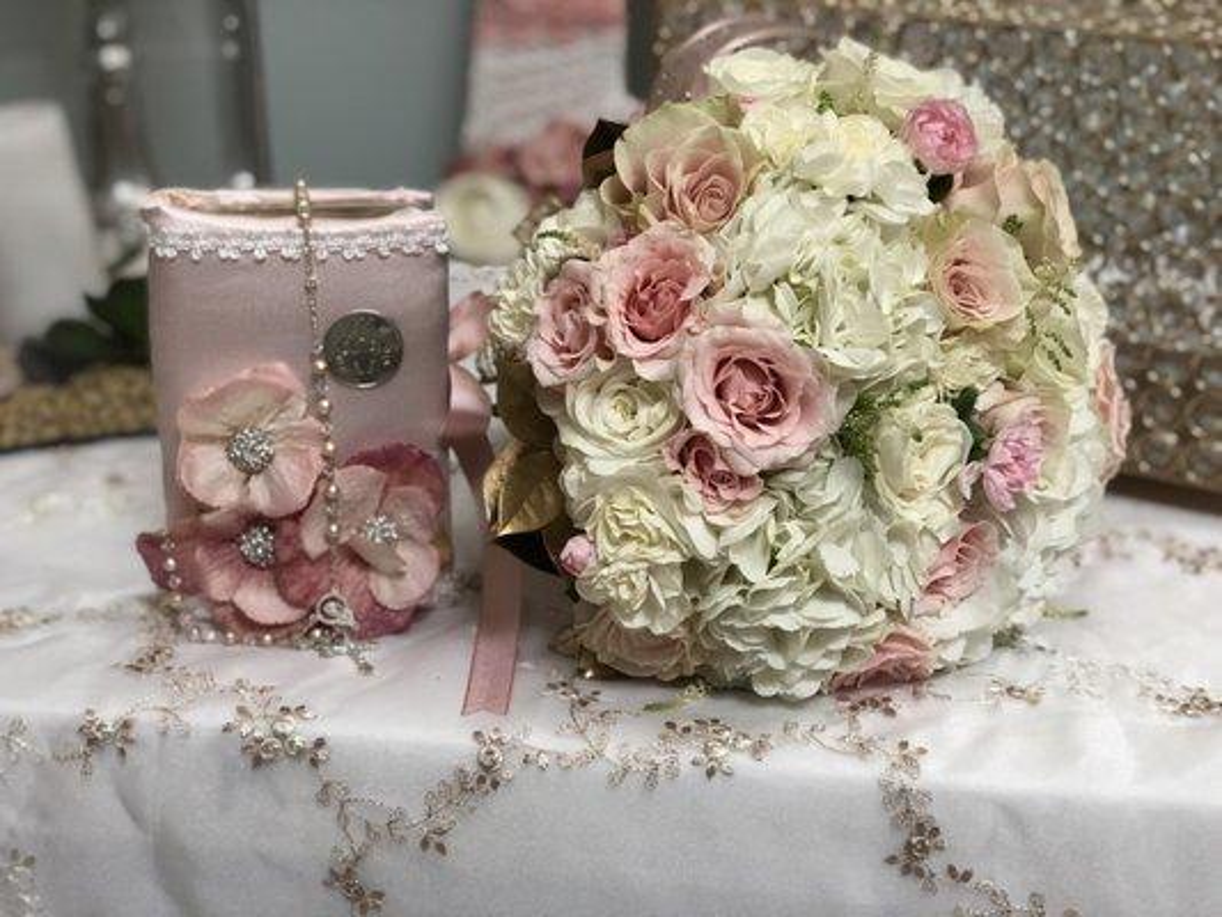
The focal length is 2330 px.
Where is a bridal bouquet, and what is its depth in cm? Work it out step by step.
Location: (803, 381)
Opposite edges: (656, 675), (959, 79)
Apparent size = √((959 - 656)² + (675 - 79)²) = 669 px
True size ≈ 26.5 cm
Distance = focal length · true size / apparent size = 2330 · 26.5 / 669 = 92.3 cm
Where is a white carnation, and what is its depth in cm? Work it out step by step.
Location: (863, 168)
Opposite edges: (812, 136), (934, 209)
Apparent size = √((934 - 812)² + (209 - 136)²) = 142 px
True size ≈ 5.6 cm
Distance = focal length · true size / apparent size = 2330 · 5.6 / 142 = 91.9 cm
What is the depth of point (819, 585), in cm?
92.2
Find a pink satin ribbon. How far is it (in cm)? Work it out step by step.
Location: (473, 468)
Opposite edges: (464, 303), (500, 711)
Apparent size = √((500 - 464)² + (711 - 303)²) = 410 px
True size ≈ 17.9 cm
Distance = focal length · true size / apparent size = 2330 · 17.9 / 410 = 101.7 cm
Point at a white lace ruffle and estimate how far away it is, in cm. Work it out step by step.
Location: (292, 244)
Opposite edges: (150, 244), (445, 241)
Apparent size = √((445 - 150)² + (244 - 241)²) = 295 px
True size ≈ 12.3 cm
Distance = focal length · true size / apparent size = 2330 · 12.3 / 295 = 97.1 cm
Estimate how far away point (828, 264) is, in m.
0.89
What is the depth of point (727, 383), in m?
0.90
